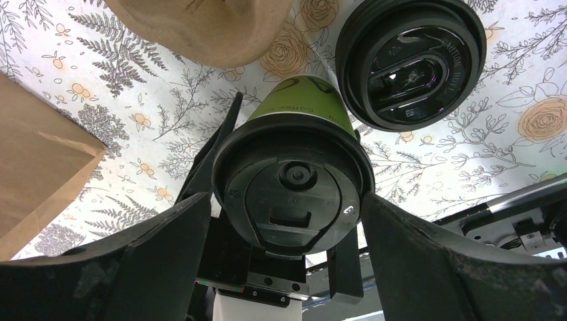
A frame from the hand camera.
Q: Is the fingertip distance to the chunky round black plastic lid at <412, 43> shorter than 6 cm?
A: No
